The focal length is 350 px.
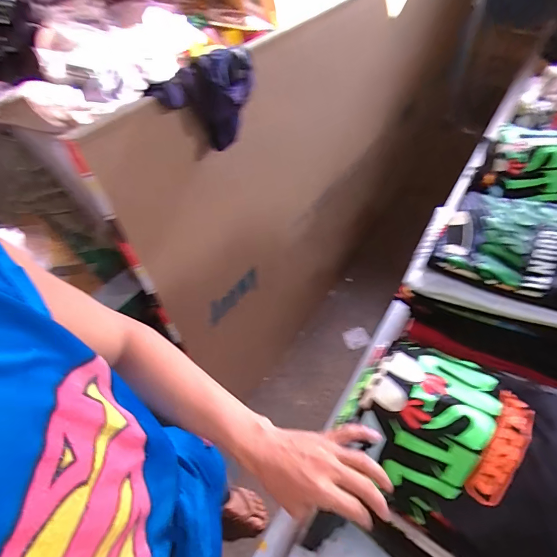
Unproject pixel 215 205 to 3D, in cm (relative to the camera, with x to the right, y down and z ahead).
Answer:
(-14.3, -16.5, 78.6)

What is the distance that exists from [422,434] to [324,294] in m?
1.412

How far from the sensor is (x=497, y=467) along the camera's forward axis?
14.51 inches

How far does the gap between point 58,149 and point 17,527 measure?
0.775 meters

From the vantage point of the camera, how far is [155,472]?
358 mm

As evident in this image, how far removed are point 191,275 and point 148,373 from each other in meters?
0.525

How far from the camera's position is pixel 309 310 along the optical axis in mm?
1733

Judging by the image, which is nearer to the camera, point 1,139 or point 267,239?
point 1,139

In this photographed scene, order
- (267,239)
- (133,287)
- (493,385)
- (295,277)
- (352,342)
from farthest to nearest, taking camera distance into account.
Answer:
(352,342), (295,277), (267,239), (133,287), (493,385)

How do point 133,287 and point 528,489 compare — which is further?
point 133,287

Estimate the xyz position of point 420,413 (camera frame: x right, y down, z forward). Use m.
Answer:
(0.166, 0.159, 0.409)

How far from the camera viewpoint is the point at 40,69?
0.958 meters

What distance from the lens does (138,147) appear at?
1.933ft

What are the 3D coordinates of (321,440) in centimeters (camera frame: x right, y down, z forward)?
(4.9, 18.6, 39.9)

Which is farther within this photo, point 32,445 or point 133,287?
point 133,287

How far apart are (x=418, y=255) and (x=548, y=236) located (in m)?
0.175

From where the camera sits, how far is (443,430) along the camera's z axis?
1.296 ft

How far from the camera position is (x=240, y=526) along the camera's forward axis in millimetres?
1174

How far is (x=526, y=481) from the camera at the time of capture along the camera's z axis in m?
0.356

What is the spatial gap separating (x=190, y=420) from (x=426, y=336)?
0.433 metres

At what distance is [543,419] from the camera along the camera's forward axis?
39.3 cm

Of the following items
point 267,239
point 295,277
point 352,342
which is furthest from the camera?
point 352,342

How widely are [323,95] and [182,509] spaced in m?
1.192
